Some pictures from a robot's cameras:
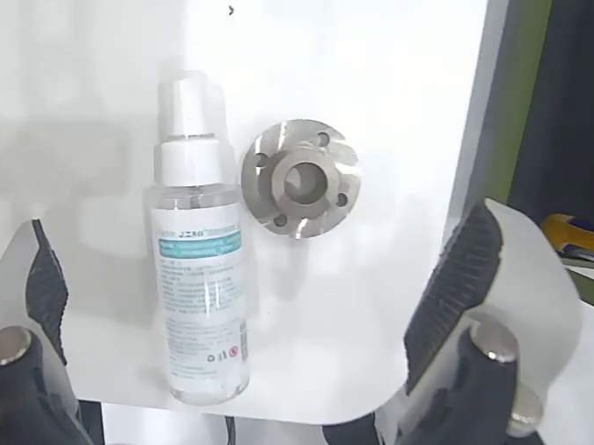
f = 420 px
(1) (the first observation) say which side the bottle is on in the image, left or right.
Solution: Left.
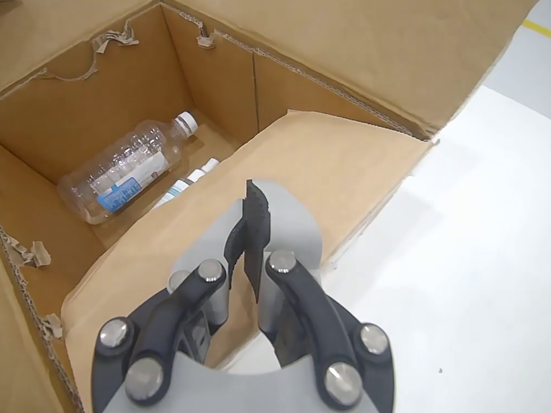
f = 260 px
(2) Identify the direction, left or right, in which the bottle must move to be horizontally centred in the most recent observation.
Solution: Right.
